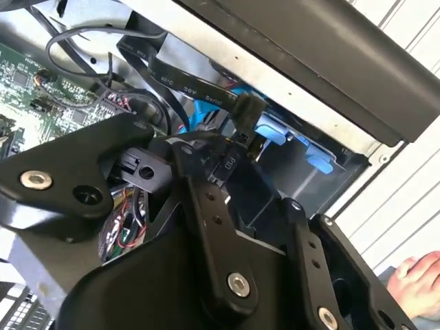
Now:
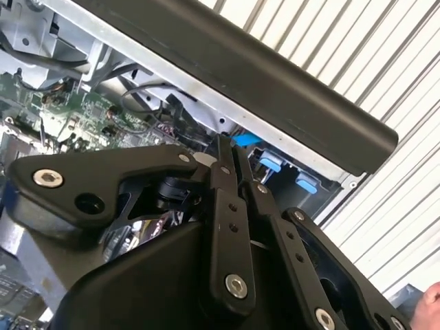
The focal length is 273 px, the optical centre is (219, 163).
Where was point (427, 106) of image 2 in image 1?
hidden
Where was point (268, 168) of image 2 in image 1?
[267, 140]
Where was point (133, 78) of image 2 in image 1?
[61, 15]
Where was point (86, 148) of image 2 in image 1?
[12, 129]
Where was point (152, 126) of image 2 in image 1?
[100, 97]
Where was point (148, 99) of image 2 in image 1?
[93, 61]
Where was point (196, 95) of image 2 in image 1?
[158, 21]
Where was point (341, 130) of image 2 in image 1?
[378, 78]
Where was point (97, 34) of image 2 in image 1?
out of view
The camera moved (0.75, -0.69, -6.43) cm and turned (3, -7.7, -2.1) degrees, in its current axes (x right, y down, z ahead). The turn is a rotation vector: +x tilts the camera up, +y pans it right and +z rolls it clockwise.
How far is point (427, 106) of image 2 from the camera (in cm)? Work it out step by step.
Same point in image 1: hidden, so can't triangulate
Depth ~ 31.5 cm
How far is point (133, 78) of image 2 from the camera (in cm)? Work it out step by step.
Same point in image 1: (61, 15)
Lens distortion: small
Corrected for the turn = (61, 15) rotated by (-3, 7.7, 2.1) degrees = (115, 37)
Parallax in y = 37 - 78 = -41 px
Pixels from centre = 37 - 163 = -126 px
Depth = (focal length * move down - pixels from centre * move ahead) / parallax = (273 * (-0.69) - (-126) * (-6.43)) / (-41) = (-188.37 - 810.18) / (-41) = -998.55 / (-41) = 24.4 cm
